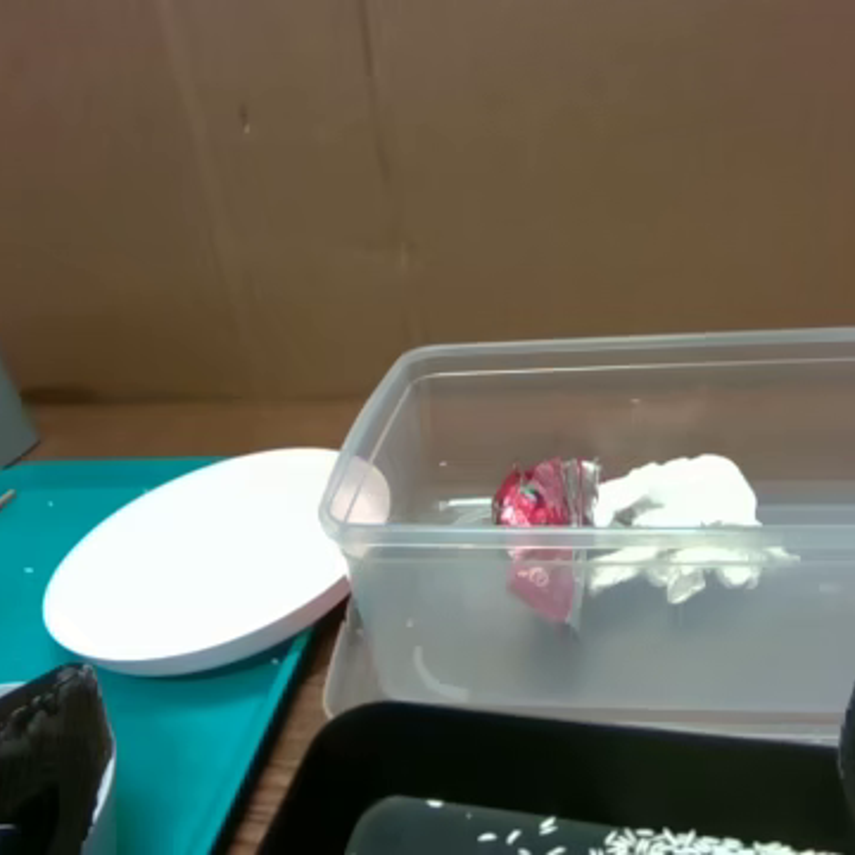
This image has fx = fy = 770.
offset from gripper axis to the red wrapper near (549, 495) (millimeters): right: 40; down: 131
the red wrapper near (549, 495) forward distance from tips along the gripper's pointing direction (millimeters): 282
